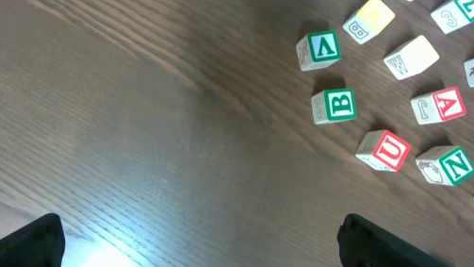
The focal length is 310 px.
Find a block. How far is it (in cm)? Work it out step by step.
Position in the image: (373, 16)
Edge pixels: (358, 10), (380, 32)
Size in pixels = sqrt((380 - 358)**2 + (32 - 10)**2) = 31 px
Physical size ~ 3.1 cm
Distance = focal length * physical size / size in pixels = 310 * 3.1 / 31 = 31.0 cm
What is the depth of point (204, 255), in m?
0.303
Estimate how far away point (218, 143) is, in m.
0.315
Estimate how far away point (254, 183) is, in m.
0.313
